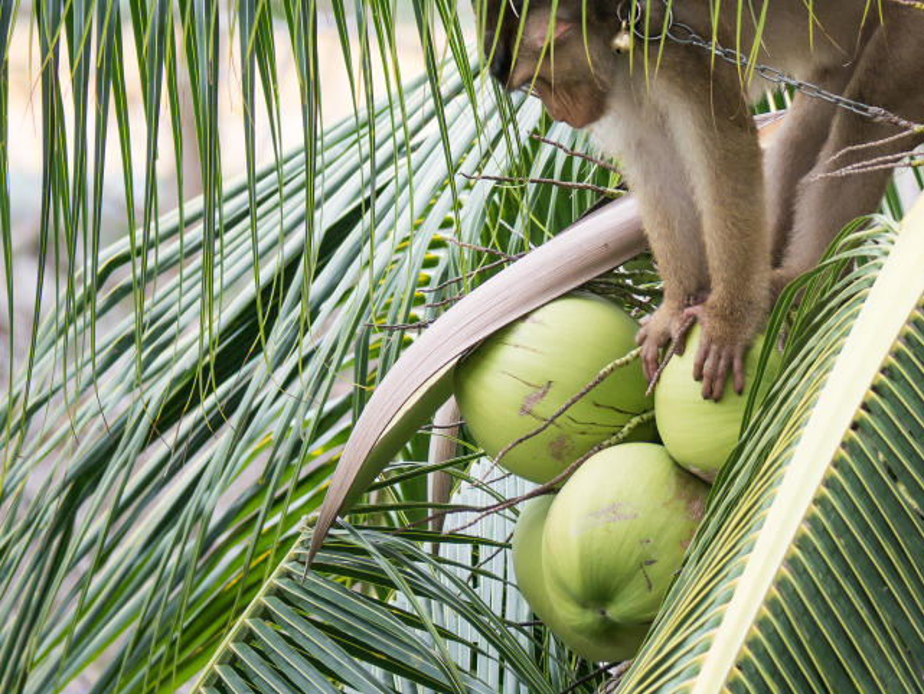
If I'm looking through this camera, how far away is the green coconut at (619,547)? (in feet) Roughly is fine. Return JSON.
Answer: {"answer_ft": 6}
